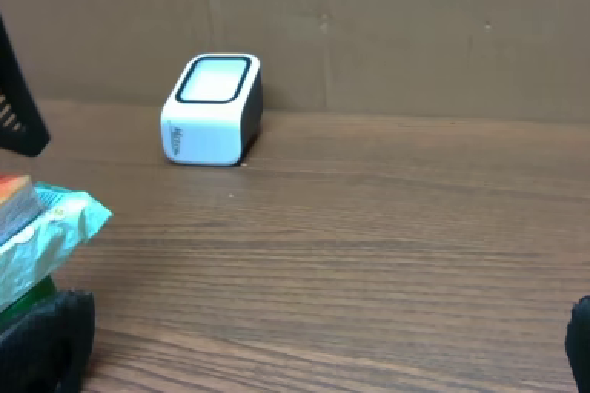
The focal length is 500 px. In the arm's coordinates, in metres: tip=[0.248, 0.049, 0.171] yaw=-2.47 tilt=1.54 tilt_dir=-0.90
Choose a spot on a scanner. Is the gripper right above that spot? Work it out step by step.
Scanner: at (214, 112)
Going straight down, the gripper lands: below the image
Offset right in the image ≈ -0.130 m
Offset up in the image ≈ 0.397 m
Image right, in the arm's axes = (cos(yaw), sin(yaw)) = (cos(-2.47), sin(-2.47)) = (-0.783, -0.622)
Image up, in the arm's axes = (-sin(yaw), cos(yaw)) = (0.622, -0.783)
Move = offset right × image right + offset up × image up = -0.130 × (-0.783, -0.622) + 0.397 × (0.622, -0.783) = (0.349, -0.230) m
Target = tip + move = (0.248, 0.049) + (0.349, -0.230) = (0.597, -0.181) m
Length of the move = √(0.349² + (-0.230)²) = 0.418 m
Lined up (within 0.02 m)? 0.418 ≥ 0.02, so no
